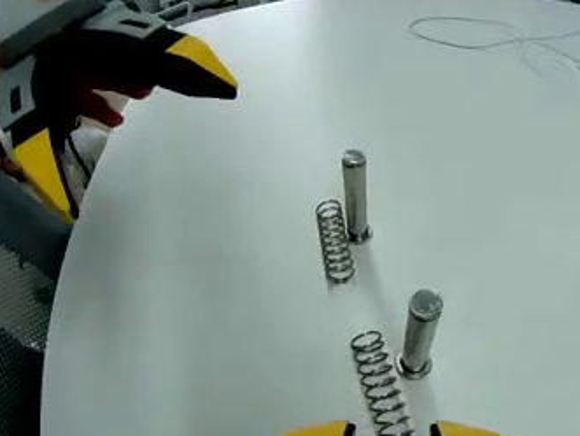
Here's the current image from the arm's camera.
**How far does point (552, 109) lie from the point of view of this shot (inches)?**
~11.3 inches.

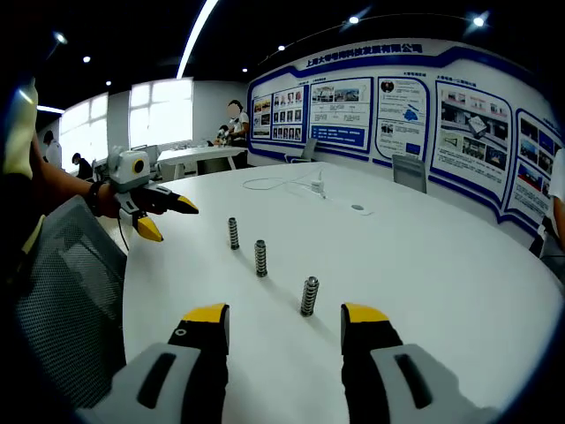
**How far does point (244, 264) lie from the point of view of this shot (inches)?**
~11.4 inches.

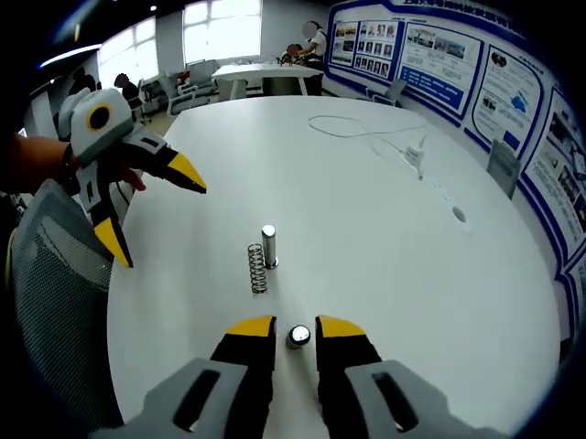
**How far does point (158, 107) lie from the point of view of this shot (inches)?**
~111.4 inches.

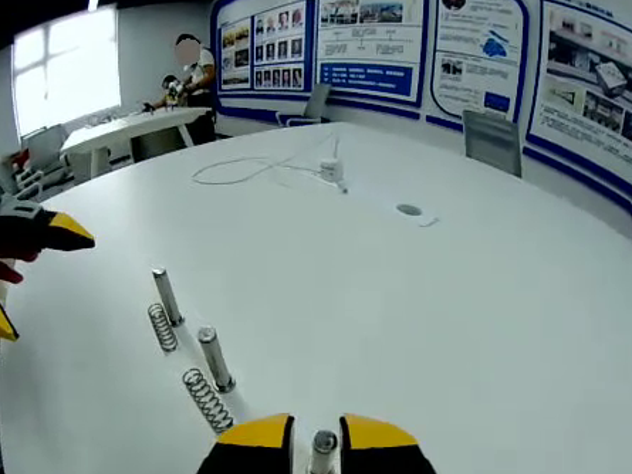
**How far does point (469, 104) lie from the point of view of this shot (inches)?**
~69.3 inches.

